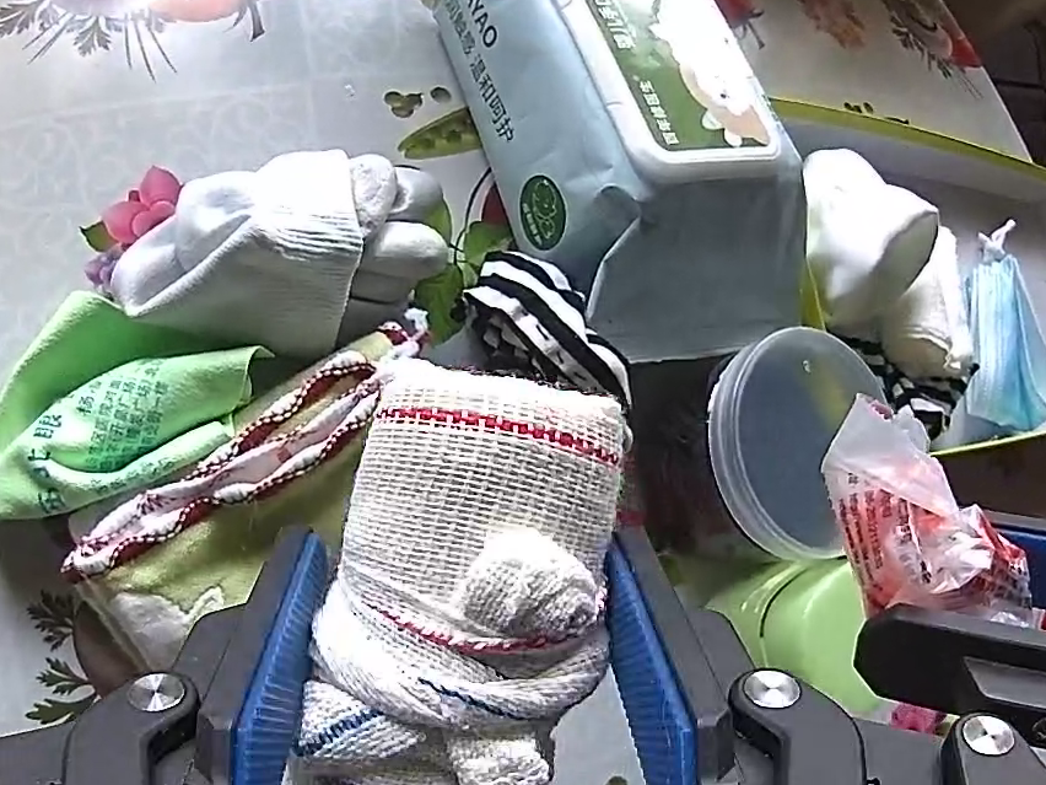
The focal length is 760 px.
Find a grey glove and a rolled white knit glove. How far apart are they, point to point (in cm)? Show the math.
Grey glove: at (276, 242), depth ≈ 19.0 cm
Rolled white knit glove: at (479, 598), depth ≈ 9.4 cm
Difference across the image ≈ 7.8 cm
Depth difference = 19.0 − 9.4 = 9.6 cm
Total distance = √(difference across the image² + depth difference²) = √(7.8² + 9.6²) = 12.4 cm
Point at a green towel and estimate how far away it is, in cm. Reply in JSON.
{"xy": [116, 426], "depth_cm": 18.5}
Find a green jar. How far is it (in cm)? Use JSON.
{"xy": [791, 616], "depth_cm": 19.0}
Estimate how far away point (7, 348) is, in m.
0.208
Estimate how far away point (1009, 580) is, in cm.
10.7
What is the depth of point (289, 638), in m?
0.094
